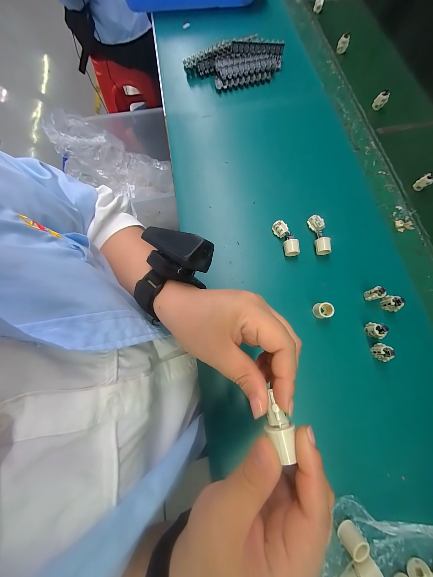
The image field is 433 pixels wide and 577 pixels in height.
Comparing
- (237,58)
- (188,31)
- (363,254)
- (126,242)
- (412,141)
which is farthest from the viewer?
(188,31)

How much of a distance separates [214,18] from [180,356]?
2.428ft

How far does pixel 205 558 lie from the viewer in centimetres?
12.2

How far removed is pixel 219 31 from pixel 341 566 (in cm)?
92.1

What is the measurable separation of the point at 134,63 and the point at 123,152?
1.298 ft

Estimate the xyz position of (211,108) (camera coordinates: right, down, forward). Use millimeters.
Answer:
(-10, -342, 391)

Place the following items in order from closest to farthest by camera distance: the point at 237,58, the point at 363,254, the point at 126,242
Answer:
the point at 126,242 → the point at 363,254 → the point at 237,58

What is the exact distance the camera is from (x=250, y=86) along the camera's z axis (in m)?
0.40

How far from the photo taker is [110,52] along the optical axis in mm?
901

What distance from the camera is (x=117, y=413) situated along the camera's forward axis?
15.3 cm

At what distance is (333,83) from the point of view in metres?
0.39

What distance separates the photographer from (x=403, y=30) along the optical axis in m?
0.59

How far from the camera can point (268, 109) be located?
377 mm

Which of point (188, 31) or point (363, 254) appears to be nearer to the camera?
point (363, 254)

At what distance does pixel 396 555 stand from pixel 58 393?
35.1cm

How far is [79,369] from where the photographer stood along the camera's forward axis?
0.14m

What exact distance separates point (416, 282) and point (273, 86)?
42.8 cm

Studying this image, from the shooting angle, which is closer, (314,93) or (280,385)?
(280,385)

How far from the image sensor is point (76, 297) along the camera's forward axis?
0.476 ft

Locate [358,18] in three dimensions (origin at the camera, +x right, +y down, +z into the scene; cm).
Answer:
(30.1, -57.4, 43.8)

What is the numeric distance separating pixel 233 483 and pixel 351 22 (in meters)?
0.81

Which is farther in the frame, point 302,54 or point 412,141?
point 302,54

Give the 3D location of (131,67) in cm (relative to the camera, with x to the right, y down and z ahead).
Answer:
(-38.3, -99.9, 93.0)
